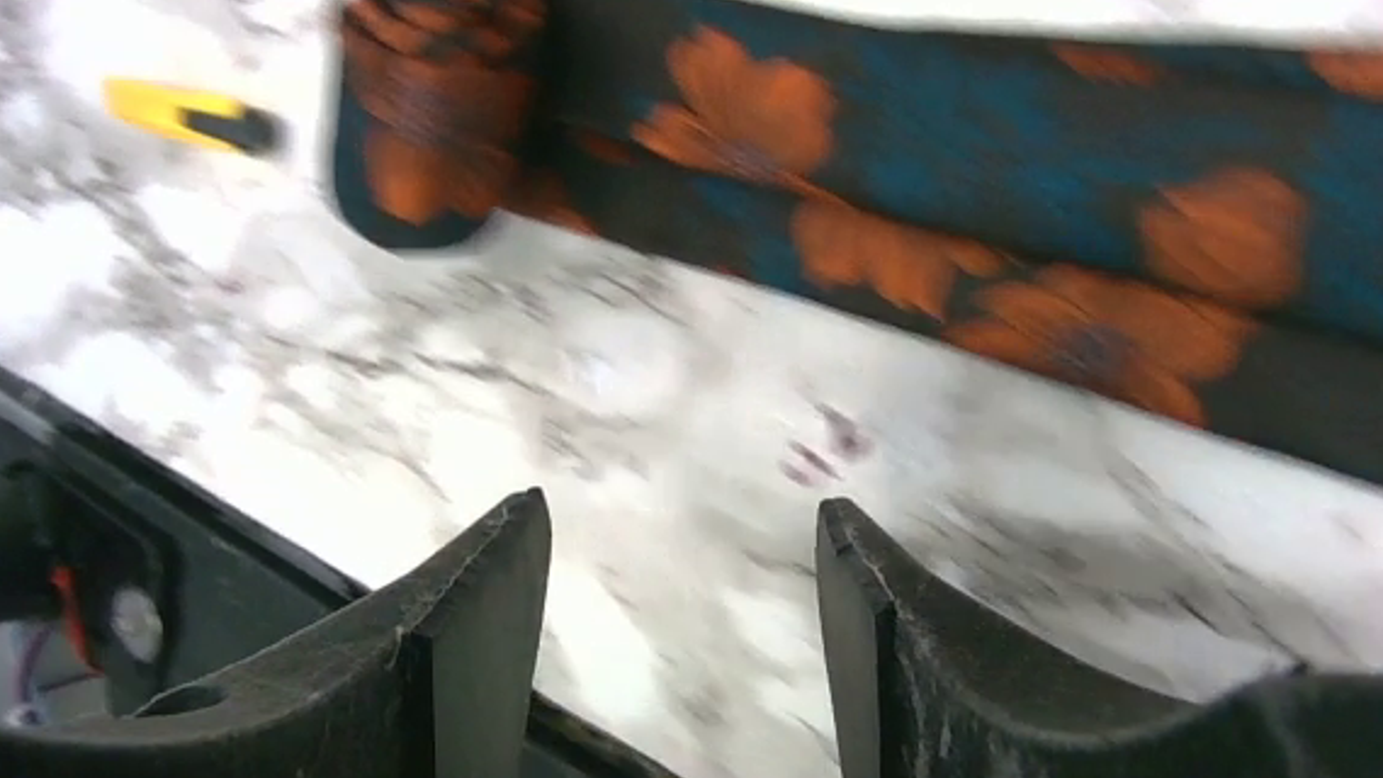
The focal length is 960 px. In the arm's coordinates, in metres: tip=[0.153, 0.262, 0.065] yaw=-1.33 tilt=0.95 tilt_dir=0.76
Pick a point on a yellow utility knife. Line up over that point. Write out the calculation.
Yellow utility knife: pixel (181, 113)
Spot straight below the gripper: (835, 475)
Offset right in the picture: about -0.215 m
Offset up in the picture: about 0.097 m
Picture right, in the arm's axes = (cos(yaw), sin(yaw)) = (cos(-1.33), sin(-1.33)) = (0.238, -0.971)
Picture up, in the arm's axes = (-sin(yaw), cos(yaw)) = (0.971, 0.238)
Move = offset right * picture right + offset up * picture up = -0.215 * (0.238, -0.971) + 0.097 * (0.971, 0.238) = (0.043, 0.232) m
Target = tip + move = (0.153, 0.262) + (0.043, 0.232) = (0.196, 0.494) m
Length of the move = sqrt(0.043^2 + 0.232^2) = 0.236 m
Lined up already (within 0.02 m)? 0.236 >= 0.02, so no
